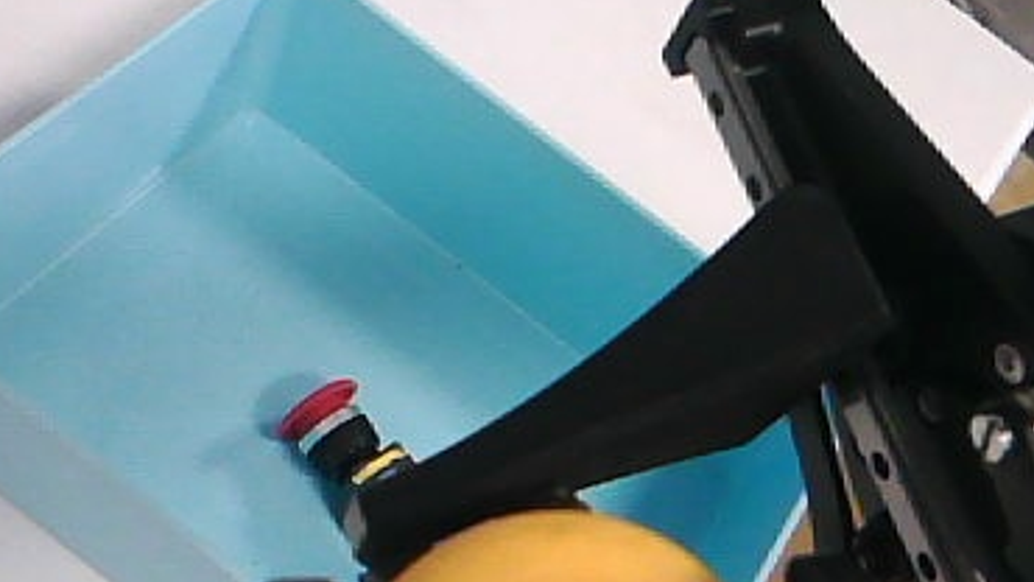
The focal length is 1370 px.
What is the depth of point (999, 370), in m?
0.175
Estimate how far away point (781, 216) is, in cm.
17.8
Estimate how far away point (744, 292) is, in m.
0.171
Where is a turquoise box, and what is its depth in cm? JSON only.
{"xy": [37, 228], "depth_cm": 54.5}
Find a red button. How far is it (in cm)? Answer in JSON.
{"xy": [325, 407], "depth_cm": 54.9}
